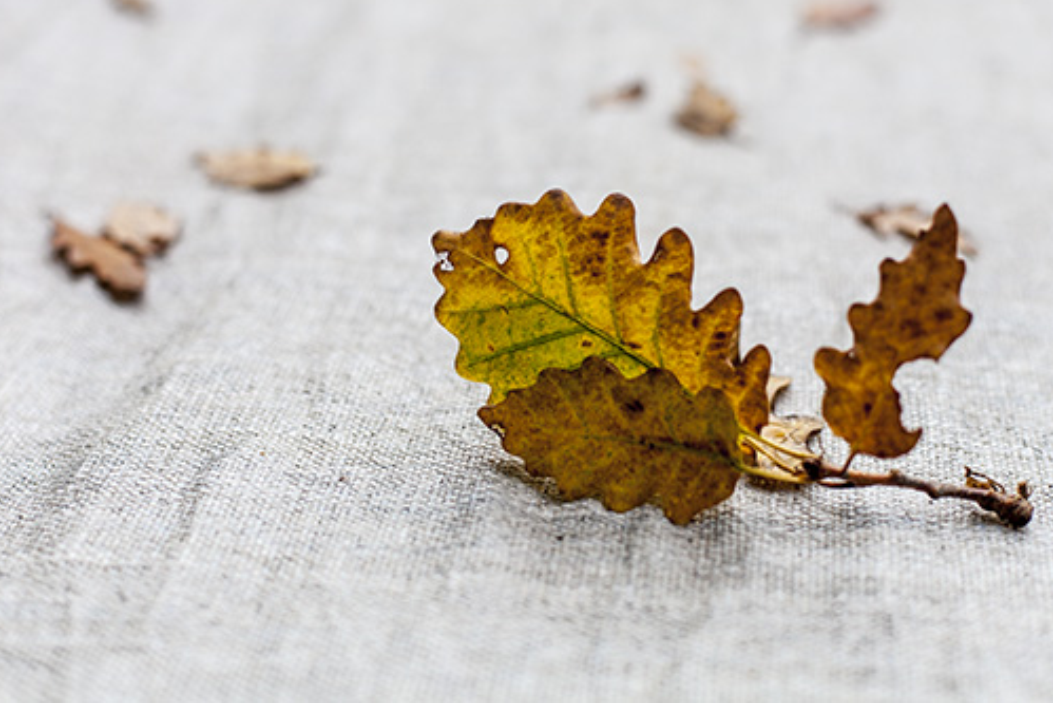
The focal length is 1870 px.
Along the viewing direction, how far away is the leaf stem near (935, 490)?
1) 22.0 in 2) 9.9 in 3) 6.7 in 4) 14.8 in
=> 4)
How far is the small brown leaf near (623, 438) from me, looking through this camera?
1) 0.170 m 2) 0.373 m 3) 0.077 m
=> 2)
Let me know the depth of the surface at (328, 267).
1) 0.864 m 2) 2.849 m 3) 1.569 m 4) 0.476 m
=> 4)
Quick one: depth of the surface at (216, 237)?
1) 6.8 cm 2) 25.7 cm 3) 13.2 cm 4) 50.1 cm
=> 4)
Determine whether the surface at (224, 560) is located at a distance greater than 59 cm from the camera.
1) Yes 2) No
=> 2)
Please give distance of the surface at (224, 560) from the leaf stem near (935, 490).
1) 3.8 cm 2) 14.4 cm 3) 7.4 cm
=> 2)
